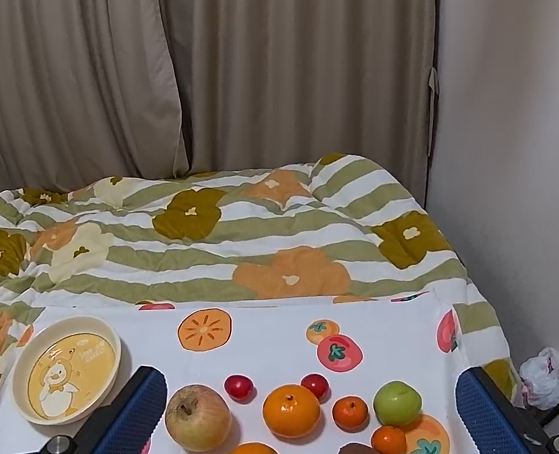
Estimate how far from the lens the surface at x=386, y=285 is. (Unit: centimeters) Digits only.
77.5
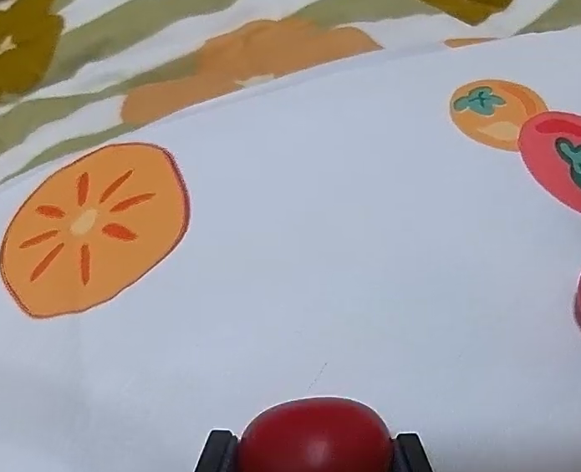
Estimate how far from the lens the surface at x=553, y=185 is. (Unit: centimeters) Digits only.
17.0
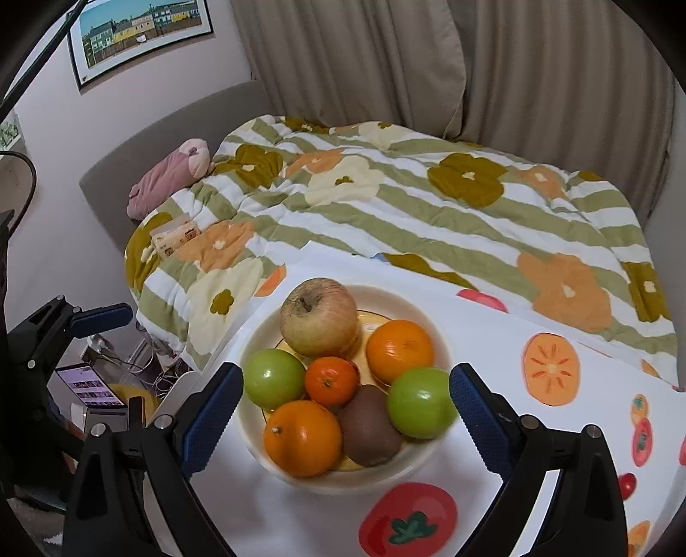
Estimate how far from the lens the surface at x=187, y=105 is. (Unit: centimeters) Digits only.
81.2
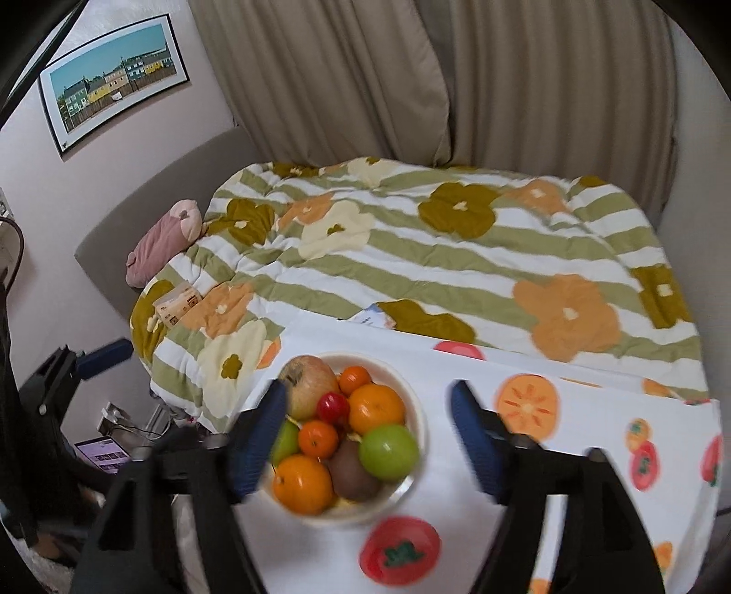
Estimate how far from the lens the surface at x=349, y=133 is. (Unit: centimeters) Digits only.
109.9
